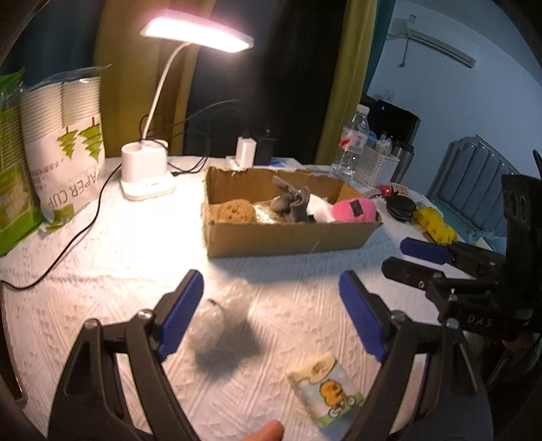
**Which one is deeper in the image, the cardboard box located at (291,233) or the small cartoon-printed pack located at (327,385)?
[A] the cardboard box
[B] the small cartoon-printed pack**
A

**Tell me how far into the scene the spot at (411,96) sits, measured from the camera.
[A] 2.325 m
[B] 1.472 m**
B

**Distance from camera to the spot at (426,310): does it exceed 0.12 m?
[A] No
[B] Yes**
B

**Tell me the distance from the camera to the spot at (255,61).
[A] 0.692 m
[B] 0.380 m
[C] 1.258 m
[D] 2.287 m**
A

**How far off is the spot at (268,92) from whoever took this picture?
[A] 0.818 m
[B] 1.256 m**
A

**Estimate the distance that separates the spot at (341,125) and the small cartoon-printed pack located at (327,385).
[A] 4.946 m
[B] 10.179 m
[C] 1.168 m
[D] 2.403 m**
C

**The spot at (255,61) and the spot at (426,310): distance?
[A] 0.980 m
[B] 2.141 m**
A

